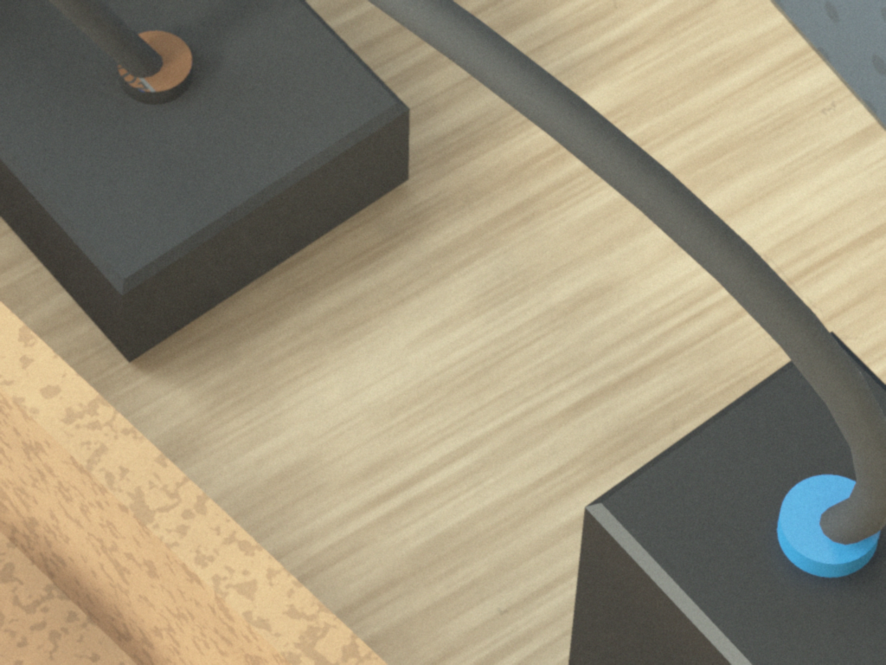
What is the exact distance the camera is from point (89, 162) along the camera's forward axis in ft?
2.611

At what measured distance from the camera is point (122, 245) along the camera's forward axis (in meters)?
0.785

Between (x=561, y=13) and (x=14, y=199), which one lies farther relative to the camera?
(x=561, y=13)

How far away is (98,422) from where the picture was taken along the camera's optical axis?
0.712 m

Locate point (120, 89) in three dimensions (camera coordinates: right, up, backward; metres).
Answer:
(-0.071, 0.054, -0.806)

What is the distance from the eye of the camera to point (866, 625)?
2.100 ft

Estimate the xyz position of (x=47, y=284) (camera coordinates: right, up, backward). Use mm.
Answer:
(-89, 11, -817)

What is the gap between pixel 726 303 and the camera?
81.8 centimetres

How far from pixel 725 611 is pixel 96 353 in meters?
0.214

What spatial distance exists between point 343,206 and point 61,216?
0.221ft

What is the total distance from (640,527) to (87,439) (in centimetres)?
12.1

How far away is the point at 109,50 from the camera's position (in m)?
0.790

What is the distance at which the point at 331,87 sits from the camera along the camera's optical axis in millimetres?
807

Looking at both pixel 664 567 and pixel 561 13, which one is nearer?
pixel 664 567

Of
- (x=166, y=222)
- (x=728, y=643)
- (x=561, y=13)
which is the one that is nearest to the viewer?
(x=728, y=643)

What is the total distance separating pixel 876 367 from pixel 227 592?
18.4cm

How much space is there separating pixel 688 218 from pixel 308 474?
22.8 centimetres

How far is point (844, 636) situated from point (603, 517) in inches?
1.89

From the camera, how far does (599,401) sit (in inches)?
31.64

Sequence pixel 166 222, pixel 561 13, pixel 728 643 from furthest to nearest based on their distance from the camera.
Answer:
pixel 561 13, pixel 166 222, pixel 728 643

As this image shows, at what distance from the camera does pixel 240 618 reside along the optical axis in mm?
692

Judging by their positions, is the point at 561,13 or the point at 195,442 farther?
the point at 561,13

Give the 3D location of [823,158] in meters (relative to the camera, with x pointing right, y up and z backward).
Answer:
(0.087, 0.040, -0.838)
